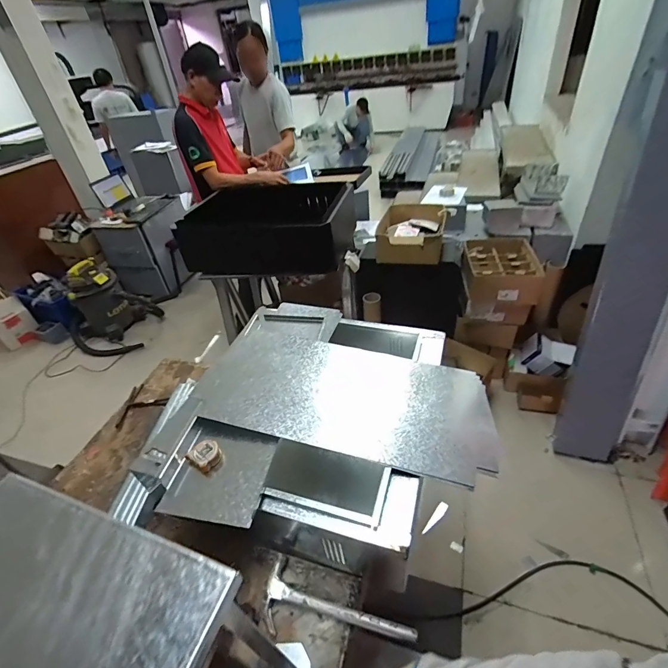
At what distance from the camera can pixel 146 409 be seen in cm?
121.3

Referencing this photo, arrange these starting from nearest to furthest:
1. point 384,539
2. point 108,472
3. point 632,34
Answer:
point 384,539
point 108,472
point 632,34

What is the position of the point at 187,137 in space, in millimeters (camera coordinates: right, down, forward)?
(-708, -950, 1780)

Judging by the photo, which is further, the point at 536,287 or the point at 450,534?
the point at 536,287

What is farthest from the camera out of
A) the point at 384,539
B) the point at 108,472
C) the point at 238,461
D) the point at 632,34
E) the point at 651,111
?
the point at 632,34

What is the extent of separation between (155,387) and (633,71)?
2.21 metres

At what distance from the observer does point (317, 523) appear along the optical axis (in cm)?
69.1

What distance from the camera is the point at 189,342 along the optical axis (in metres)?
2.71

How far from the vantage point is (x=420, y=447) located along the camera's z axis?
768mm

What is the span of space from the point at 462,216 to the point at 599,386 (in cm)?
110.9

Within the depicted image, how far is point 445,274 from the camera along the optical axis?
1714 millimetres

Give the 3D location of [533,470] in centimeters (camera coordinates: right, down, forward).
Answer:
(85.3, 58.5, 157.4)

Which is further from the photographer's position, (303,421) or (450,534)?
(450,534)

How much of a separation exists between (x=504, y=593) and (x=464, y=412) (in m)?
0.92

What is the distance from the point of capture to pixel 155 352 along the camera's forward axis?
2596mm

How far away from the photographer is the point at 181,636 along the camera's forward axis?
22.3 cm

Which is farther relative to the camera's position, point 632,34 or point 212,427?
point 632,34

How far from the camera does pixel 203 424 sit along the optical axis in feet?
2.74

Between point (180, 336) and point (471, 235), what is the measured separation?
2080 mm

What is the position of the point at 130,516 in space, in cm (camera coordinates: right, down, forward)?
(-48.2, 43.4, 87.5)

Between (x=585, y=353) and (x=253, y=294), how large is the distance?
175.1 centimetres

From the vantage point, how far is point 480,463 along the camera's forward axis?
0.74 metres

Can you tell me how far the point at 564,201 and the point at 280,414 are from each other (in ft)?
6.63
